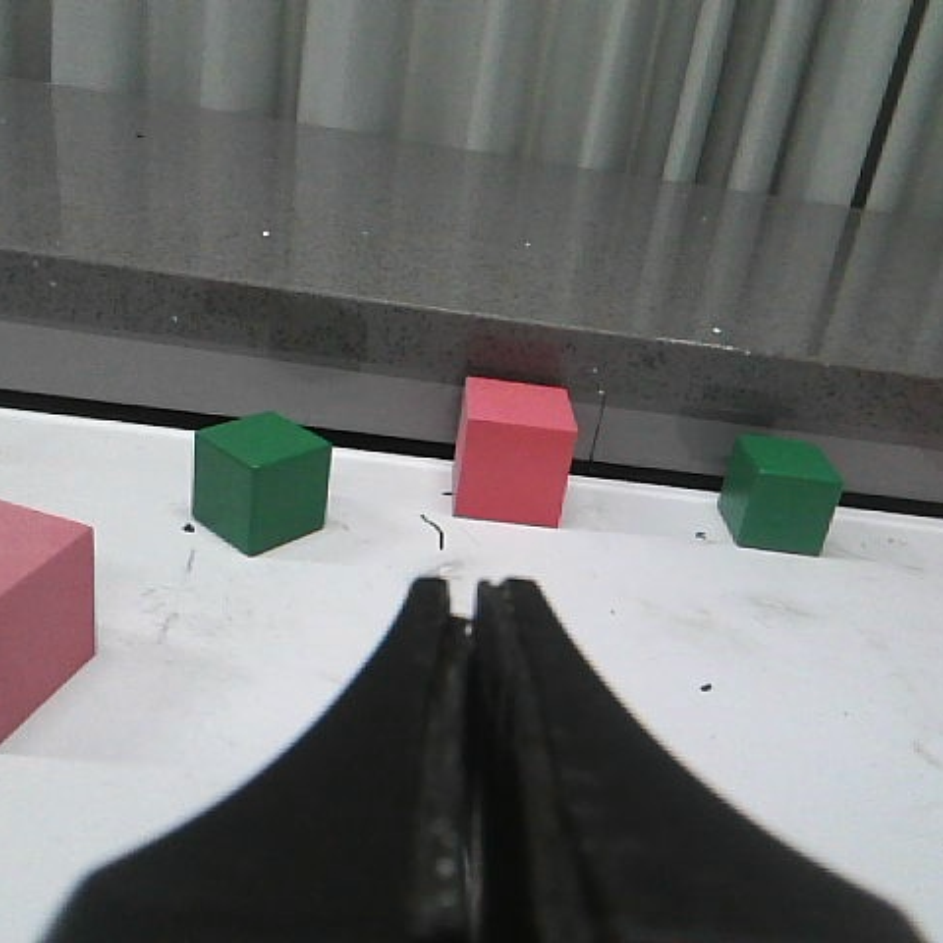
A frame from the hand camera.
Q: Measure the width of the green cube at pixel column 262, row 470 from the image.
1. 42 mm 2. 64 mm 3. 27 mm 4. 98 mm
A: 2
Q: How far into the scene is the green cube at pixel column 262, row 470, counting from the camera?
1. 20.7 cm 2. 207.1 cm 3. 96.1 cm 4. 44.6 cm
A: 4
